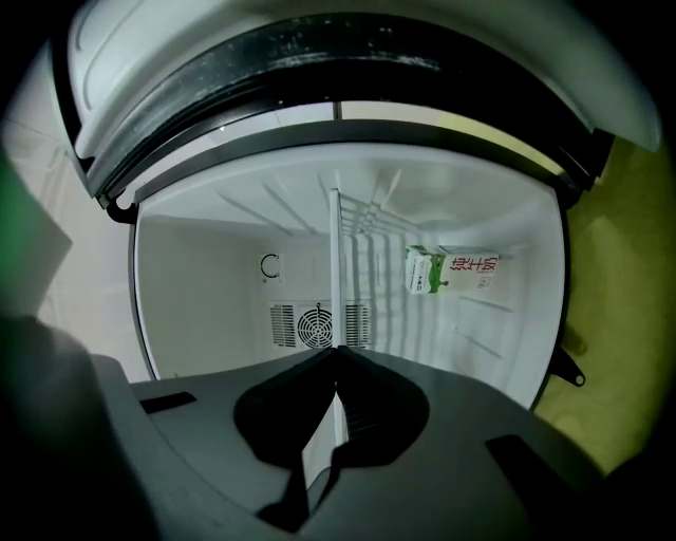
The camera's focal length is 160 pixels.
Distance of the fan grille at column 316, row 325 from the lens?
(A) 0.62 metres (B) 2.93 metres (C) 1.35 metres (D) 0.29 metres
D
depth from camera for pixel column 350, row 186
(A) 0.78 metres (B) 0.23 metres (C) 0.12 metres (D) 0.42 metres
C
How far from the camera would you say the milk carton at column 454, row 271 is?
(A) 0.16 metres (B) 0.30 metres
A
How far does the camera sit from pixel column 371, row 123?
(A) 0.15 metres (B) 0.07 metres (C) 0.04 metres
B
